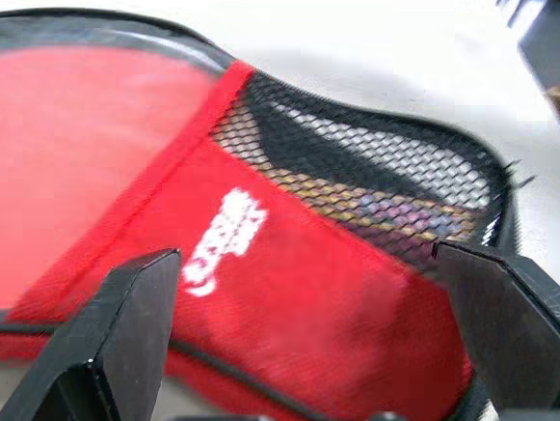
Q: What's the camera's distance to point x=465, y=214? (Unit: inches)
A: approx. 5.9 in
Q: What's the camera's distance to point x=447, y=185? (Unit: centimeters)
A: approx. 15.9 cm
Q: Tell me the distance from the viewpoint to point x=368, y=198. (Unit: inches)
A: approx. 6.0 in
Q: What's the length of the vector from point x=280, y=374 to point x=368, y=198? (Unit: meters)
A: approx. 0.077 m
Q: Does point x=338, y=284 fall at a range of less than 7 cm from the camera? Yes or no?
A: no
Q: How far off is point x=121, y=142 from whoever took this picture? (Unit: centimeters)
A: approx. 15.5 cm
